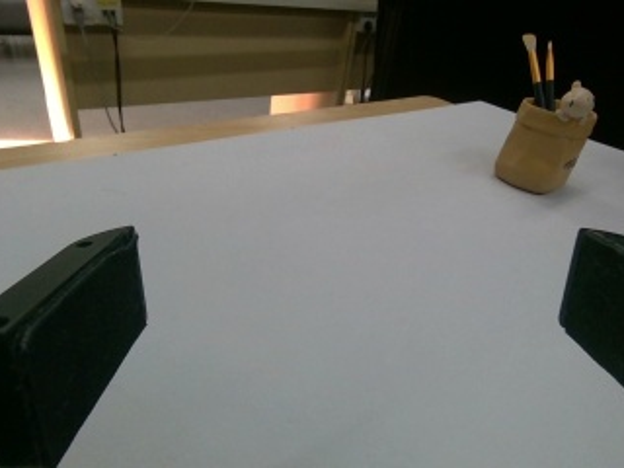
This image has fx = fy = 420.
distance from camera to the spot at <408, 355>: 21.8 centimetres
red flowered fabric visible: no
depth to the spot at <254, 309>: 23.2 centimetres
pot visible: yes
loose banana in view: no
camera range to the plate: can't see any plate
